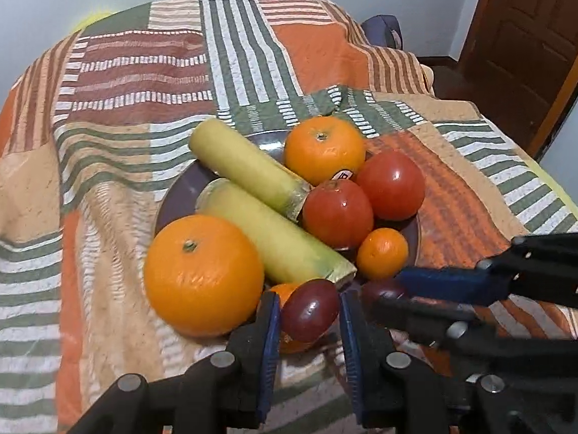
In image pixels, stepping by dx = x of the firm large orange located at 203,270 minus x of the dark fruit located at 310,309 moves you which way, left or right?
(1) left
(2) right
(1)

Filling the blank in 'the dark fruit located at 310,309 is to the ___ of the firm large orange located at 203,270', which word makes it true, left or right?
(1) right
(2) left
(1)

